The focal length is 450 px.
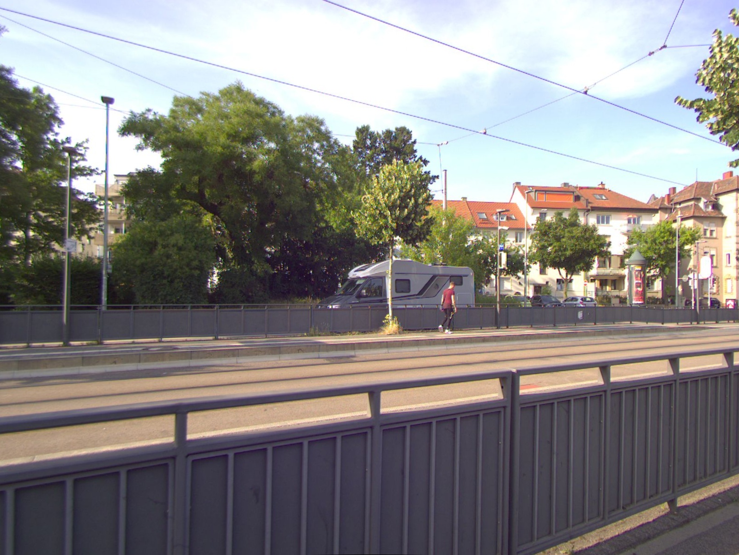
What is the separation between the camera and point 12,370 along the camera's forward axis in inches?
326

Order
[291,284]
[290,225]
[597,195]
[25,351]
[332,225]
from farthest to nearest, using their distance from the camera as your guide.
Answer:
1. [597,195]
2. [332,225]
3. [291,284]
4. [290,225]
5. [25,351]

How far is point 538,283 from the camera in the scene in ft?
202

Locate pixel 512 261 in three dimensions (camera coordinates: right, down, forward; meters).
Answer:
(11.31, -1.20, 35.92)

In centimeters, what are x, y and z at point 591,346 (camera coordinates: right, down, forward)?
(664, 197, 1354)

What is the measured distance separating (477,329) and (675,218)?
2059 inches

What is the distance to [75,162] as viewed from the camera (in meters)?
33.5

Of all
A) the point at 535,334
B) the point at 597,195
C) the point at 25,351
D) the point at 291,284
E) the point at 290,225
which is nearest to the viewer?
the point at 25,351

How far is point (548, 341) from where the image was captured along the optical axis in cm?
1471

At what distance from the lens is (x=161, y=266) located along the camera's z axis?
19.0m

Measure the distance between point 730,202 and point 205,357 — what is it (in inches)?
2992

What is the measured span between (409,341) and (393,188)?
475 centimetres

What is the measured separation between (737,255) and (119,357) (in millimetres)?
69384

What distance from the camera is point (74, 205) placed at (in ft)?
115

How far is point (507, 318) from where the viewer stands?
18574 mm

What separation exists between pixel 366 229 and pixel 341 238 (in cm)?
1927

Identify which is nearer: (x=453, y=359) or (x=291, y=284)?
(x=453, y=359)

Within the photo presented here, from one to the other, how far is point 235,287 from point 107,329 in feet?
39.9

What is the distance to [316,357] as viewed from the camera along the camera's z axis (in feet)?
35.5

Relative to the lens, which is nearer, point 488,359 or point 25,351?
point 25,351

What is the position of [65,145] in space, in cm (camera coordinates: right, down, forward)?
(-735, -306, 1104)

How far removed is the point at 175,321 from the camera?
12.3m

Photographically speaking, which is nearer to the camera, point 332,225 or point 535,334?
point 535,334
